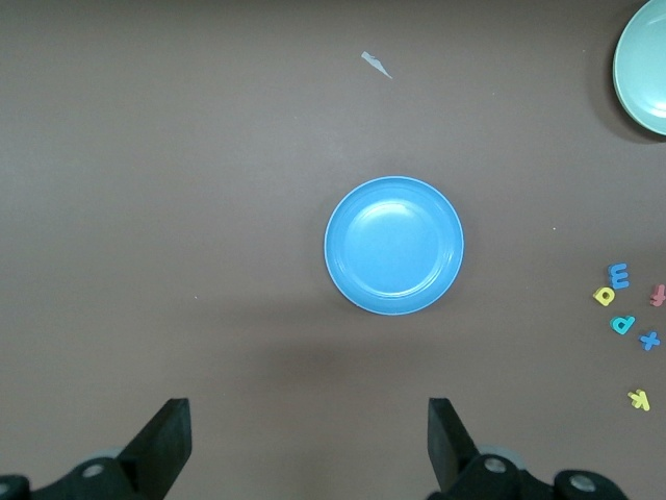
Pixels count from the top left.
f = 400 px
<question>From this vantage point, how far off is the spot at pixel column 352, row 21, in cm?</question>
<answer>around 56.2 cm</answer>
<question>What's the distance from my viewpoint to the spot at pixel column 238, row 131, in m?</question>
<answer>around 0.578 m</answer>
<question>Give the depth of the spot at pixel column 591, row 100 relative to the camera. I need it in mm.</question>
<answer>around 572 mm</answer>
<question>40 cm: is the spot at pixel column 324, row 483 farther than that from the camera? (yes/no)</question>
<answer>yes</answer>
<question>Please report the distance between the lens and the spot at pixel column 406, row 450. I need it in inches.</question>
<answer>around 24.7 in</answer>
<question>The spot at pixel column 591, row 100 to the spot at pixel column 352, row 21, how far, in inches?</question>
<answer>around 14.2 in</answer>
